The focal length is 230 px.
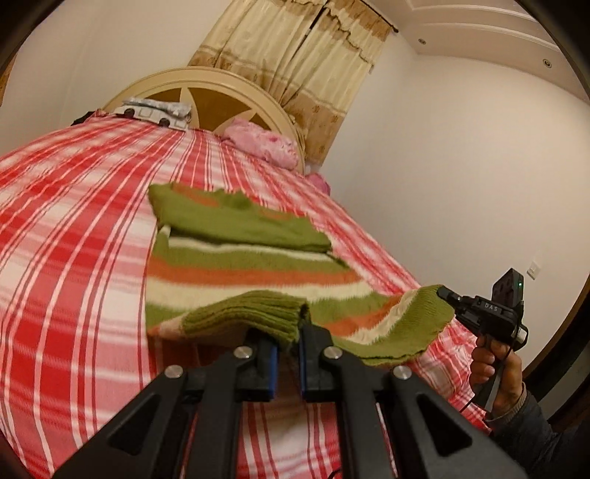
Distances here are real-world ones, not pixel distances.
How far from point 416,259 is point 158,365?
1.881 meters

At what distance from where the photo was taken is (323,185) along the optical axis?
6.574 feet

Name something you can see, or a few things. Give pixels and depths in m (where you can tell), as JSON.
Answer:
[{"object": "plaid bed", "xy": [73, 258]}, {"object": "striped sweater", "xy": [235, 265], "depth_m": 0.332}]

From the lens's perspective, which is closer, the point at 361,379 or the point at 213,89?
the point at 361,379

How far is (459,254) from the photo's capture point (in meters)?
1.343

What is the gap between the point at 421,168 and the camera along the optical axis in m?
1.630

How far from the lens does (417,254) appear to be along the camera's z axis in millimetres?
1629

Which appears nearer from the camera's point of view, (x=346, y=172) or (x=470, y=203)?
(x=470, y=203)

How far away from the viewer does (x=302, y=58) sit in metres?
1.438

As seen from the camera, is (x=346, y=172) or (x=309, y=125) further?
(x=346, y=172)

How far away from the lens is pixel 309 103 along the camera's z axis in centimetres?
176.4

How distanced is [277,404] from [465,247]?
1763mm

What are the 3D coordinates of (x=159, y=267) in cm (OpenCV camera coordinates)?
(-16.2, 2.2, 24.9)

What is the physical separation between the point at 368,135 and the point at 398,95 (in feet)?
2.051

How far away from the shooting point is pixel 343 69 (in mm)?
1590

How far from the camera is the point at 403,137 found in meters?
1.774

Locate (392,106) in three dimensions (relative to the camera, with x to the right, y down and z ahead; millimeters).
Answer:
(1121, -1547, 1855)

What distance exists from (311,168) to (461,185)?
1453 millimetres
